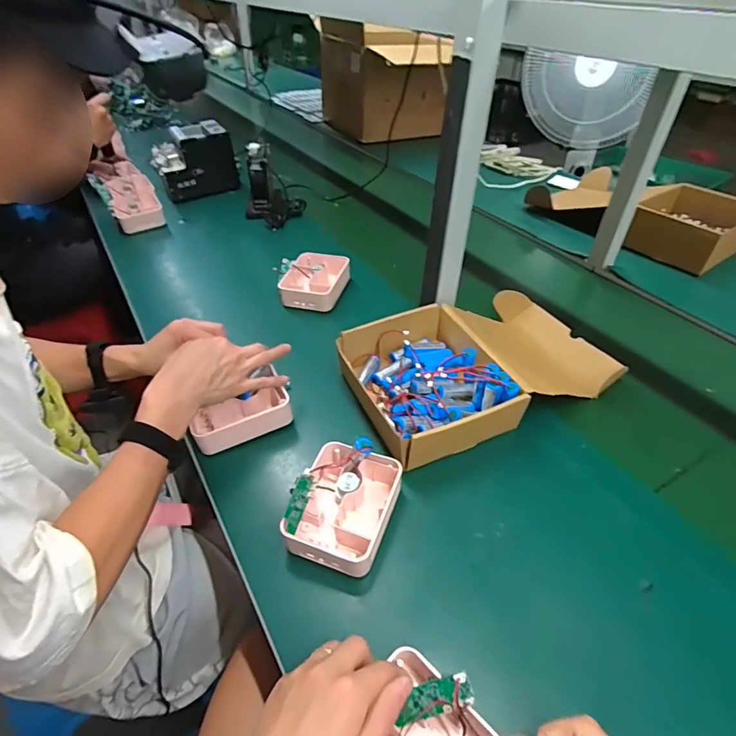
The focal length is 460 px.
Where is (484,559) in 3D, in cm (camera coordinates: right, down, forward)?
(12.6, 20.7, 49.5)

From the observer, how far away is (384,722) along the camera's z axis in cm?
32.7

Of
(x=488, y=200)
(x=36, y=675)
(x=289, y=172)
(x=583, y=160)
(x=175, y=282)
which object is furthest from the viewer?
(x=583, y=160)

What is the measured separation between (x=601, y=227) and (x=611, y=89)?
0.712 meters

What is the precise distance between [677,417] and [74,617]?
72.0cm

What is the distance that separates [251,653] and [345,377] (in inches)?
15.20

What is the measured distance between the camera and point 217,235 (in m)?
1.074

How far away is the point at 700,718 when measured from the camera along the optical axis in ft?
1.285

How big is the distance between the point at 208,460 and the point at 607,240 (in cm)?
82.9

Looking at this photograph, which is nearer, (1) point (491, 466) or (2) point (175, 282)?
(1) point (491, 466)

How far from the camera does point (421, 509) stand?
1.757ft

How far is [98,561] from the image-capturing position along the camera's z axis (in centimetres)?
40.9

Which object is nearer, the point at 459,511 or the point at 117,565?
the point at 117,565

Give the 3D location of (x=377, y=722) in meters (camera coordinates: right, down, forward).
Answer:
(0.007, 0.251, 0.325)

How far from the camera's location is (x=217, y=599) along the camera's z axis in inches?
24.93

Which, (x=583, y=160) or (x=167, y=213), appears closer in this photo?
(x=167, y=213)

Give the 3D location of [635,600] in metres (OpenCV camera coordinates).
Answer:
(0.261, 0.227, 0.448)

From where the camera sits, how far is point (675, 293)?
0.952 meters

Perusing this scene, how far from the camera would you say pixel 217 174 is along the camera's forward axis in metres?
1.184

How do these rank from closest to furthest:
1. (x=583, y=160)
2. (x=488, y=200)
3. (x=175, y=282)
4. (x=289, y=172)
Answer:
(x=175, y=282), (x=488, y=200), (x=289, y=172), (x=583, y=160)

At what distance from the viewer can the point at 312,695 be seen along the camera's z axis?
1.069 feet

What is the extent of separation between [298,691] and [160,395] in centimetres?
31.7

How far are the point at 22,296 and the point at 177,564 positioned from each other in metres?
0.788
